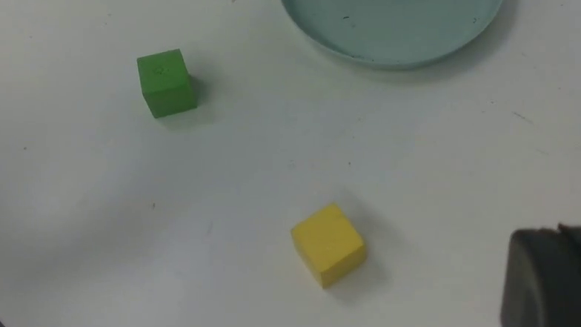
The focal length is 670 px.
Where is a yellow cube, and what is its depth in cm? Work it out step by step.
Position in the image: (327, 239)
Edges: (310, 216), (348, 273)
Apparent size = √((348 - 310)² + (273 - 216)²) = 69 px
Actual size ≈ 4.5 cm
Depth = focal length · actual size / apparent size = 670 · 4.5 / 69 = 43.7 cm
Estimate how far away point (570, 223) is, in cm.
45.8
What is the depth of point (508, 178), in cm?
47.9
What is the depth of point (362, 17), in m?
0.56
